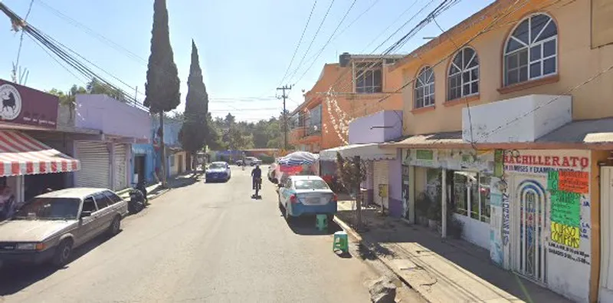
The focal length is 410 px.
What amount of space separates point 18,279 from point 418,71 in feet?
40.4

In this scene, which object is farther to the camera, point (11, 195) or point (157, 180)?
point (157, 180)

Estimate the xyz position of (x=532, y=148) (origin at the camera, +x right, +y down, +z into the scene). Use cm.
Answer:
(372, -5, 673)

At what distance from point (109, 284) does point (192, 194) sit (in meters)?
17.2

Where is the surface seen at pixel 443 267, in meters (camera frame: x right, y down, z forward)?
(2.87, 2.43, 8.56)

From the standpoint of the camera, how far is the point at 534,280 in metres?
7.48

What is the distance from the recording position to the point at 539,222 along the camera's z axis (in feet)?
24.2

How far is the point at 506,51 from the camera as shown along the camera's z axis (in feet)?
30.4

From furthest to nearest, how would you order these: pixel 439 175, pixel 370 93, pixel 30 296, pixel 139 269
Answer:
pixel 370 93, pixel 439 175, pixel 139 269, pixel 30 296

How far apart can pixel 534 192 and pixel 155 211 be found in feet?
48.1

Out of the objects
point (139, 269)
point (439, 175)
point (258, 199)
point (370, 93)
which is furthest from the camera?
point (370, 93)

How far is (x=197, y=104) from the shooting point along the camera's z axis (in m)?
43.9

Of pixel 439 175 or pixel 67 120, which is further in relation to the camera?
pixel 67 120

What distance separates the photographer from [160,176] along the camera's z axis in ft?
109

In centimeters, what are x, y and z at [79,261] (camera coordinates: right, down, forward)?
(-513, 247, 921)

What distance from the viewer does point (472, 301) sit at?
21.7 ft

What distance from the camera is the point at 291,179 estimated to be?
50.4 ft

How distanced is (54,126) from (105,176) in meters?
7.89

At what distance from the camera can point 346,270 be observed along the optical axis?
28.5ft

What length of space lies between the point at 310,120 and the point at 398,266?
3052 cm

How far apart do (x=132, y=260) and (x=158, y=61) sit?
23416mm

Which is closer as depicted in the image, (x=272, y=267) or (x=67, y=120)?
(x=272, y=267)

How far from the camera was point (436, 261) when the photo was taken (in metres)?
8.97
